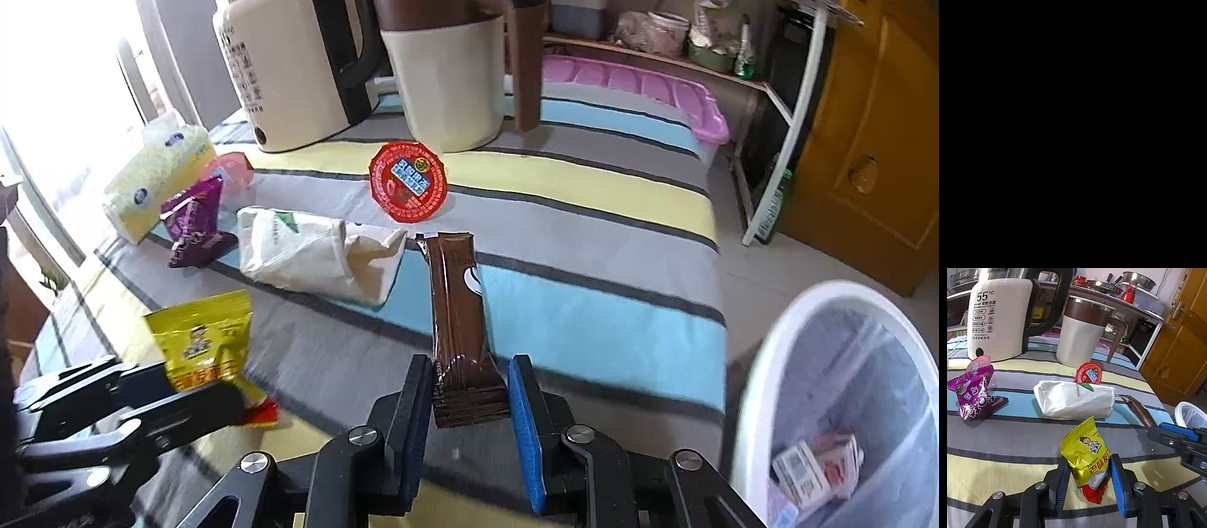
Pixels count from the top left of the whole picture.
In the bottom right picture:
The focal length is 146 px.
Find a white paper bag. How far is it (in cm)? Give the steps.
Position in the image: (1076, 399)
Edges: (1035, 399), (1114, 403)
Apparent size = sqrt((1114 - 1035)^2 + (403 - 399)^2) = 79 px
Real size: about 8.9 cm
Depth = focal length * real size / apparent size = 146 * 8.9 / 79 = 16.4 cm
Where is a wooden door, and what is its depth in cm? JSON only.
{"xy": [1200, 330], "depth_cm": 82.3}
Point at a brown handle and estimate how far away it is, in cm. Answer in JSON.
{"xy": [1118, 338], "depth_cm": 23.9}
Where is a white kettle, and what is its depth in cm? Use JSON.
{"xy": [1002, 308], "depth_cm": 15.3}
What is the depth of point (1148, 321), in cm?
105.7
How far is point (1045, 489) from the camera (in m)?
0.07
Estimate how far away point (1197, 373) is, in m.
1.18
